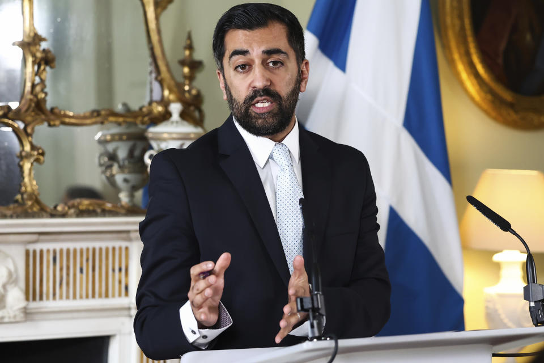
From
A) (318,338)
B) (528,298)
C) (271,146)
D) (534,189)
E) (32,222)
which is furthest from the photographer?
(534,189)

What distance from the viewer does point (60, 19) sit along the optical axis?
4781mm

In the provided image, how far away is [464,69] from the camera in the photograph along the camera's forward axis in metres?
5.94

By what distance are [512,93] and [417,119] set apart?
146 centimetres

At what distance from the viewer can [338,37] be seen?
4.75 m

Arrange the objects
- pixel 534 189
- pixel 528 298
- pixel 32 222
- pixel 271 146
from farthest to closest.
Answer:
1. pixel 534 189
2. pixel 32 222
3. pixel 271 146
4. pixel 528 298

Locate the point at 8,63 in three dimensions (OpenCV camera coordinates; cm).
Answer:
(-96, -43, 461)

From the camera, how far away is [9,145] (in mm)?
4645

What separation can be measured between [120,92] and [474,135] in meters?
1.97

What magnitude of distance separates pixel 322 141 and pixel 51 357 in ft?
5.81

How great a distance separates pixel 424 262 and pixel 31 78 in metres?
1.58

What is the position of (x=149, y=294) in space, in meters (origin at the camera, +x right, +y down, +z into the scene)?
(-0.28, 0.25, 2.87)

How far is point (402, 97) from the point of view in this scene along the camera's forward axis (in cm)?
467

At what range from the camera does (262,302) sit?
2926 millimetres

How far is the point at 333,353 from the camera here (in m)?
1.74

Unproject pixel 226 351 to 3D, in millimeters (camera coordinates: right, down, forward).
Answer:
(-76, 286, 2133)

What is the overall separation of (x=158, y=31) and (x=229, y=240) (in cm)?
217

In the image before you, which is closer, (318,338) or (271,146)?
(318,338)

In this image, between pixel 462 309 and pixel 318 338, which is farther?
pixel 462 309

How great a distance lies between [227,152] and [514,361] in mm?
2519

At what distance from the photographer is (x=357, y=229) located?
3.28 meters

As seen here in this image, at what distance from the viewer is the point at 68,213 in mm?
4699

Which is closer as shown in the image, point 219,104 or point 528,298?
point 528,298
